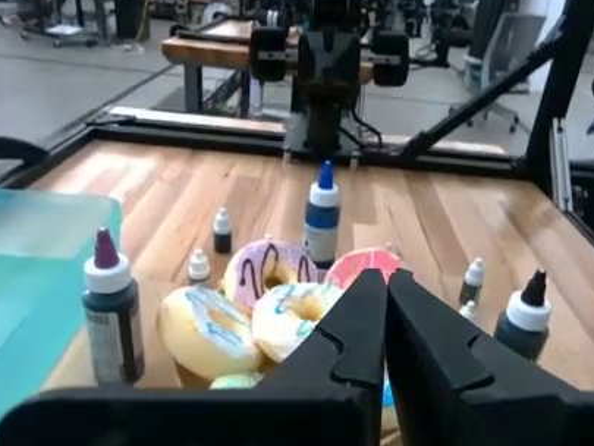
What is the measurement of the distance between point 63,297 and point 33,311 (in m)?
0.025

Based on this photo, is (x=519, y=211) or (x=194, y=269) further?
(x=519, y=211)

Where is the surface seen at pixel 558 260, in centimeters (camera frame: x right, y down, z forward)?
(36.6, 5.3, 62.9)

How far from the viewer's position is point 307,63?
58.2cm

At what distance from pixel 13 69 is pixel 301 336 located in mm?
4901

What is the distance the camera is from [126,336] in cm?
34.7

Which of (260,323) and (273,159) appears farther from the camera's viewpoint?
(273,159)

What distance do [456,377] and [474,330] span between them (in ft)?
0.043

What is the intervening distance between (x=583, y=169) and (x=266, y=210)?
0.732 metres

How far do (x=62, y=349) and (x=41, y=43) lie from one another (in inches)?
233.50

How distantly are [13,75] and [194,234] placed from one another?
4.373 m

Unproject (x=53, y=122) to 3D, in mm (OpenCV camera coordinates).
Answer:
(-1590, -664, 3284)

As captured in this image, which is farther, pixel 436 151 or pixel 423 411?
pixel 436 151

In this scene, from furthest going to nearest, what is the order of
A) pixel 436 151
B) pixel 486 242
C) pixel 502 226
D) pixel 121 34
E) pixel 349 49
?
pixel 121 34
pixel 436 151
pixel 502 226
pixel 486 242
pixel 349 49

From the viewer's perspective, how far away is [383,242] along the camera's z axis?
64.4cm

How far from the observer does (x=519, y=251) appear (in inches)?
25.30

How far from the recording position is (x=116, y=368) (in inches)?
13.86

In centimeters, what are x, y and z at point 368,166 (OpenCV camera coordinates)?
(13.7, -10.7, 88.5)

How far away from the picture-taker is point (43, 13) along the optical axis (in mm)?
5155

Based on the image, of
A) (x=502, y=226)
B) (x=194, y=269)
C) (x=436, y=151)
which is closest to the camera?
(x=194, y=269)

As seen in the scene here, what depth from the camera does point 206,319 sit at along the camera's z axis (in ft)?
1.129

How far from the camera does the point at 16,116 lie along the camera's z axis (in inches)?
131.61

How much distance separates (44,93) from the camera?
3.840 metres
